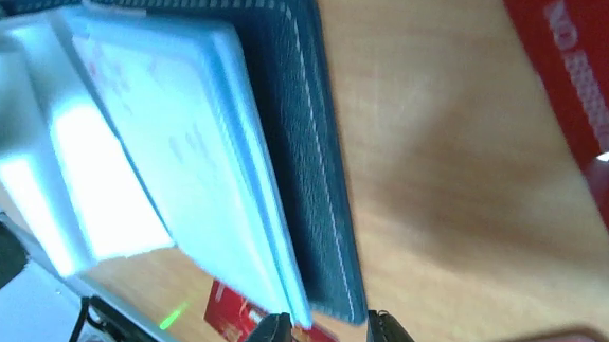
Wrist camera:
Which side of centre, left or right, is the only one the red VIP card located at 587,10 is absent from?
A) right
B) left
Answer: B)
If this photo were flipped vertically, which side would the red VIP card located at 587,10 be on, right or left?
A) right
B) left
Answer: A)
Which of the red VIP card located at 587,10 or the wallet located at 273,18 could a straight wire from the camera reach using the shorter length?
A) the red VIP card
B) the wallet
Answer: A)
